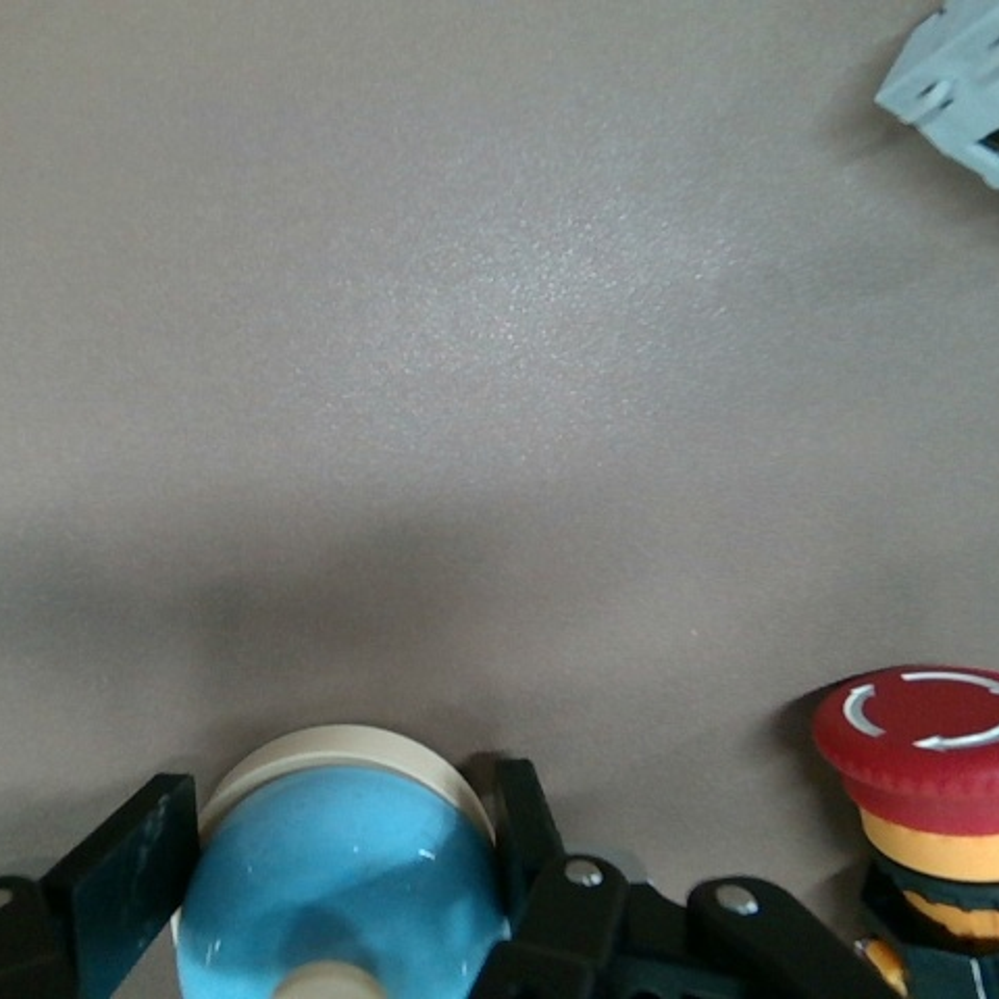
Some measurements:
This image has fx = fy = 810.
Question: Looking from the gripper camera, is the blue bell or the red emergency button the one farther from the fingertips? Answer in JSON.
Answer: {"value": "red emergency button"}

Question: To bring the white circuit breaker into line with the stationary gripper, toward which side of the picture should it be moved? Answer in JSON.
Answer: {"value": "left"}

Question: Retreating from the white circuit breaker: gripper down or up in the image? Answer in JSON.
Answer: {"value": "down"}

